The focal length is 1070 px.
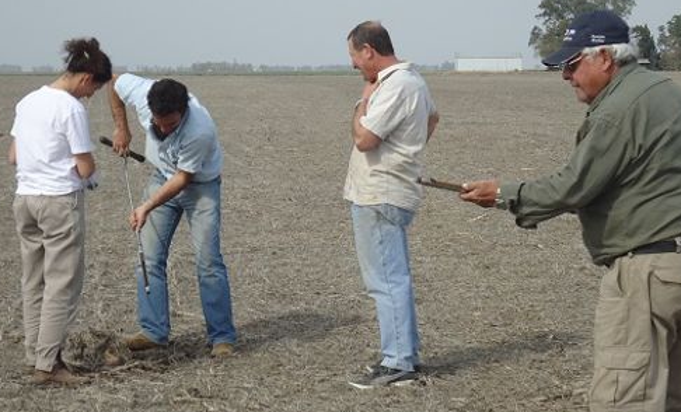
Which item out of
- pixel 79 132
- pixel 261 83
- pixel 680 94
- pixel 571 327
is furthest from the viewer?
pixel 261 83

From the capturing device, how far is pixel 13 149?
622 centimetres

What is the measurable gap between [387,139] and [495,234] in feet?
18.0

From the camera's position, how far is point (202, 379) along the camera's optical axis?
631 cm

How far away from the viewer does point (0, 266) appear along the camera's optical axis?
9.61 metres

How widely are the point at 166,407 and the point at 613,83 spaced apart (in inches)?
122

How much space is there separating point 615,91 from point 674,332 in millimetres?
932

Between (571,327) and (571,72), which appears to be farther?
(571,327)

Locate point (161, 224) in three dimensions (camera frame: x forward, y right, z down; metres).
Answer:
(6.76, -1.14, 0.12)

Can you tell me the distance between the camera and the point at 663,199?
3.95 metres

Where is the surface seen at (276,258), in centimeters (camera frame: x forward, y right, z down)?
(1004, -60, 49)

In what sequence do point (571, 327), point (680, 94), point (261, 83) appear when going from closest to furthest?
point (680, 94), point (571, 327), point (261, 83)

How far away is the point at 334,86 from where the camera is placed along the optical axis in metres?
65.4

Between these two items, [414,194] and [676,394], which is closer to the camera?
[676,394]

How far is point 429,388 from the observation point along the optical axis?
615 centimetres

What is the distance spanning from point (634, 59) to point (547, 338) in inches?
137

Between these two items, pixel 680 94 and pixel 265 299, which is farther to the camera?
pixel 265 299

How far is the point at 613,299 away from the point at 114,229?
845 cm

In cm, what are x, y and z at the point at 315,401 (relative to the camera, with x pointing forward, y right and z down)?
(596, -14, 109)

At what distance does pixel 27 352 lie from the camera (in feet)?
20.6

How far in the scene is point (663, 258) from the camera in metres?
3.94

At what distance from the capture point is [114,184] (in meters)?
15.8

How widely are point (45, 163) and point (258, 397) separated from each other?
177cm
